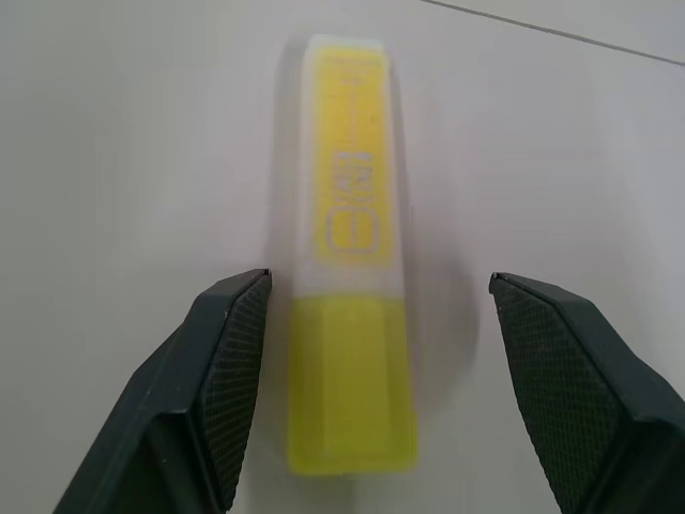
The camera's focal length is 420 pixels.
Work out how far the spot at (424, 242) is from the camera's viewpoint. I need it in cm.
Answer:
11.2 cm
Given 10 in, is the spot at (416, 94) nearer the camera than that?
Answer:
yes
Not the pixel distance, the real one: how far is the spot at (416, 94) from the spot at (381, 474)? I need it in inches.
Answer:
4.1 in
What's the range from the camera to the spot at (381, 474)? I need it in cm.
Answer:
9.0 cm
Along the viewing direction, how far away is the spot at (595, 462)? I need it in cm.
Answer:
6.1 cm
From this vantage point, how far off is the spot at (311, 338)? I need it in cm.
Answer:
8.6 cm
